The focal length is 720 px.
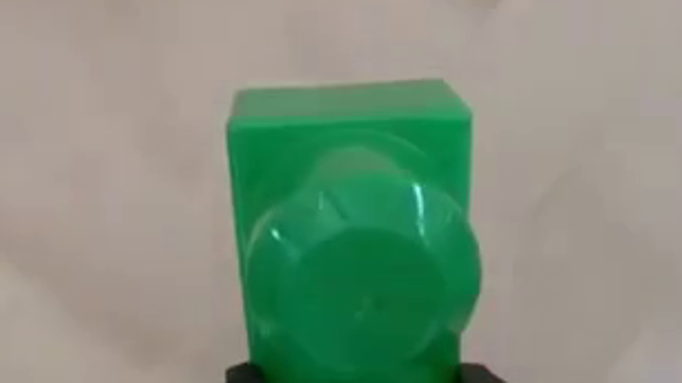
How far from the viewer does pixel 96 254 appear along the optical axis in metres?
0.212

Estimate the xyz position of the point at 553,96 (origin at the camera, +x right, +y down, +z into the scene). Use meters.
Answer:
(0.063, -0.027, 0.224)

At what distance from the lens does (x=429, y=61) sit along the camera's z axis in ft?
0.735

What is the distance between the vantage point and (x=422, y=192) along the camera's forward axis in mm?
84

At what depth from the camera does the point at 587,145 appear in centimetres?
22.2

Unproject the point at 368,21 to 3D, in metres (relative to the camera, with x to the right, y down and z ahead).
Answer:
(0.008, -0.051, 0.225)

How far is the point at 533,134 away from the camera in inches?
8.75

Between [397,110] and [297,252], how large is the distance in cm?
2.5

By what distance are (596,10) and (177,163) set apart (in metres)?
0.134

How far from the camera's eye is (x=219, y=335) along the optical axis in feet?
0.690

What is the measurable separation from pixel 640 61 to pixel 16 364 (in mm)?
208

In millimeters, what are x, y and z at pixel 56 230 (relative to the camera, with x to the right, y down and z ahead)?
(-86, 12, 212)

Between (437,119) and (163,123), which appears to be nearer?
(437,119)

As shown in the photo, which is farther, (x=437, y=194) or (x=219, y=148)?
(x=219, y=148)

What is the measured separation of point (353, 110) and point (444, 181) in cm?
1.5

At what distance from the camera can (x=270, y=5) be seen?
224 millimetres

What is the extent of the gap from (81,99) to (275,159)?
0.145 metres

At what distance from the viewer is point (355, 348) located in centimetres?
8.3

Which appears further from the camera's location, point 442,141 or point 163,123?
point 163,123

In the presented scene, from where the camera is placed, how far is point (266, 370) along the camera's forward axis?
0.311 feet

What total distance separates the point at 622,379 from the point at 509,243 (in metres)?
0.052
